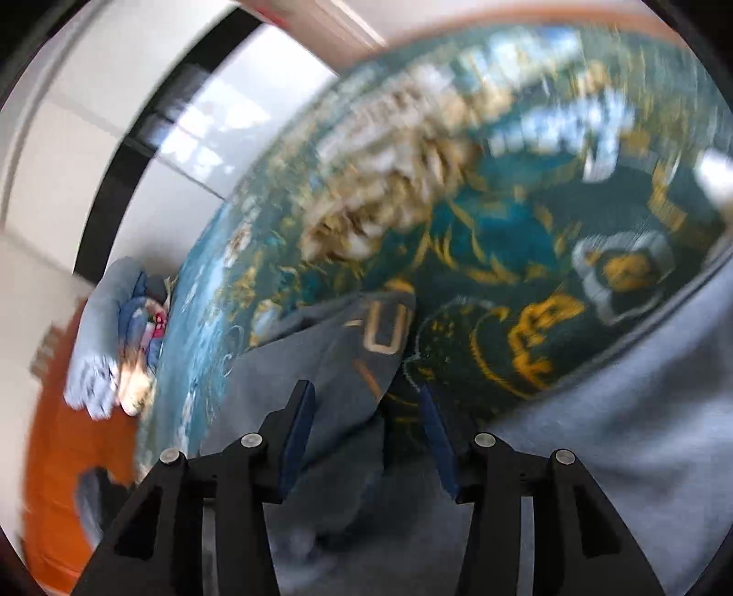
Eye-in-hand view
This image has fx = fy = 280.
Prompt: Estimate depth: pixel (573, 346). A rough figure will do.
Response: roughly 10 cm

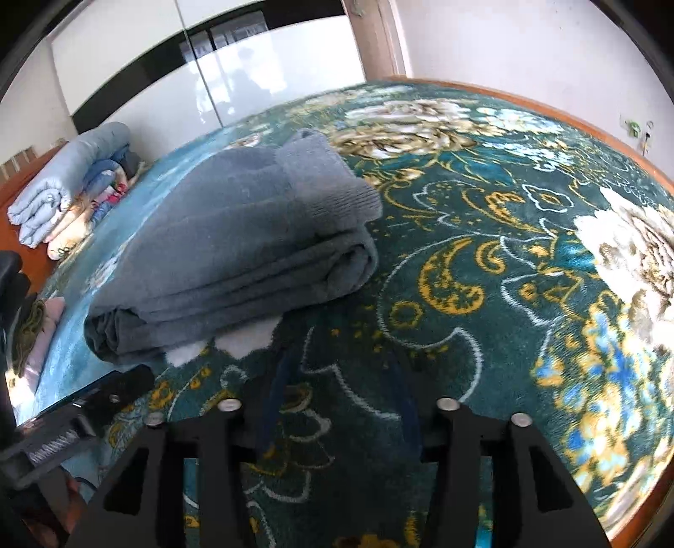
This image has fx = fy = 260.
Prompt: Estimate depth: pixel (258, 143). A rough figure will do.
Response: roughly 52 cm

